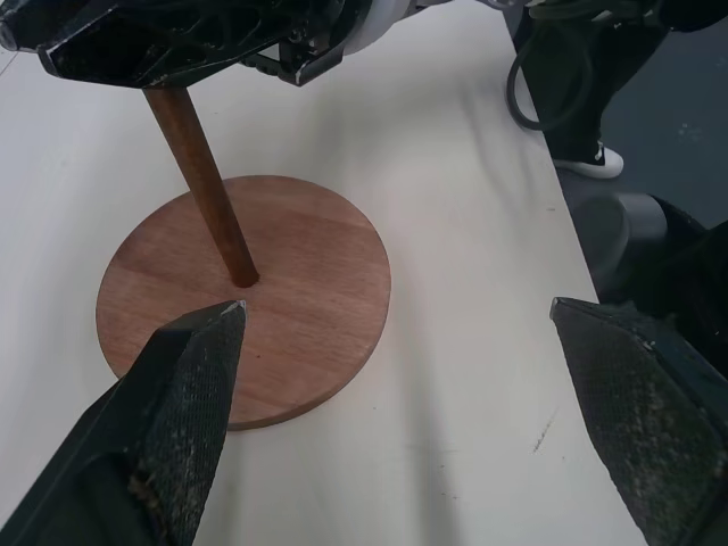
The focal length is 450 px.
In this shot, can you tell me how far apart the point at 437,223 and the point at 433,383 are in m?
0.092

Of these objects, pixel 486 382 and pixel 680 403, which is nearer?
pixel 680 403

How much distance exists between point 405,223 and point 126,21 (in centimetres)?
17.9

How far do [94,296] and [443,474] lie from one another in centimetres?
18.5

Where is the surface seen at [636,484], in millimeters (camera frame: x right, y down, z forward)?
(44, 34, 72)

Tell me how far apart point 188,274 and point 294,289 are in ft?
0.174

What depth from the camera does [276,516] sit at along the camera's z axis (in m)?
0.170

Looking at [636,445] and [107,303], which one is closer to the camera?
[636,445]

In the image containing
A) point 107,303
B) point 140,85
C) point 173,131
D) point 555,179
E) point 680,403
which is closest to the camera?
point 680,403

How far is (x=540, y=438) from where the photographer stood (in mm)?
186

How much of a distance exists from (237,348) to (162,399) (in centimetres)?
3.3

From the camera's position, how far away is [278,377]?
190 millimetres

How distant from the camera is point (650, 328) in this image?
0.240 ft

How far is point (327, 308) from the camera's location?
0.208m

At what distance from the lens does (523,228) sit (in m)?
0.246

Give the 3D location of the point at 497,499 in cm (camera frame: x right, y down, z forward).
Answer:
(5.2, 8.8, 17.4)

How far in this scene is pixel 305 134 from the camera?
287mm

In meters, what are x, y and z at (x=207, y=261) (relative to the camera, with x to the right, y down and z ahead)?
(-0.077, -0.007, 0.222)

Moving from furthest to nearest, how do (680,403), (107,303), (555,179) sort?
1. (555,179)
2. (107,303)
3. (680,403)

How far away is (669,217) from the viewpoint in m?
0.396

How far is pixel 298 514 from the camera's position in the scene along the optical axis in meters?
0.171

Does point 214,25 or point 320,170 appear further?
point 320,170

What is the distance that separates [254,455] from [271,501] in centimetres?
1.9
